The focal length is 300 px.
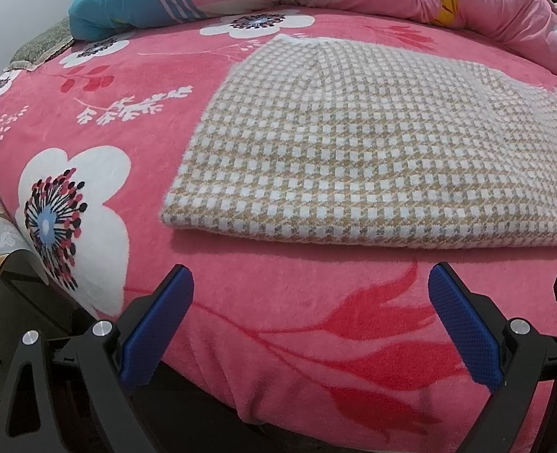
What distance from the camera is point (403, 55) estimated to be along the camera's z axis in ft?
0.916

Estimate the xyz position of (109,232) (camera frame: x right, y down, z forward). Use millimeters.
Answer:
(-146, 10, 225)

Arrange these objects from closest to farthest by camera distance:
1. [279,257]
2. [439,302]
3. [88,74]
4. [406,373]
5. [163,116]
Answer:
[439,302] < [406,373] < [279,257] < [163,116] < [88,74]

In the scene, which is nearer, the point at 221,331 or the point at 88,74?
the point at 221,331

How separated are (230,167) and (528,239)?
0.245 m

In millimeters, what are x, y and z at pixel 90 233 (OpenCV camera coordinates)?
(-169, 12, 226)

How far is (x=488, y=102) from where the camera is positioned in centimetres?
24.3

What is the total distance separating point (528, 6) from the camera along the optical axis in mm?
340

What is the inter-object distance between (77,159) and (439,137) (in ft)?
1.225

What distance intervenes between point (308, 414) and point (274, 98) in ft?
0.845

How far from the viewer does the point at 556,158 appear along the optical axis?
19.2 centimetres

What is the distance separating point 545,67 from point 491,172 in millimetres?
611

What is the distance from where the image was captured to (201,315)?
0.629 ft

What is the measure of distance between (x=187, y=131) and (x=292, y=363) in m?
0.238

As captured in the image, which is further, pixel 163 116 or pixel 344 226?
pixel 163 116

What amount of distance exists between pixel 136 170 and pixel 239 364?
19.5cm

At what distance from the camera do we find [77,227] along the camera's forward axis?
9.05 inches

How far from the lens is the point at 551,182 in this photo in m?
0.181

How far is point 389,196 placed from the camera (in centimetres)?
19.3

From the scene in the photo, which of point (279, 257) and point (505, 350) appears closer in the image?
point (505, 350)

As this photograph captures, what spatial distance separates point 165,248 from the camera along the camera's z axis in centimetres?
21.6

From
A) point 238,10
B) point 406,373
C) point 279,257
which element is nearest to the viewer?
point 406,373

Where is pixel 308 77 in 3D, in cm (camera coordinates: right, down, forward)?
(2.8, -15.1, 27.2)
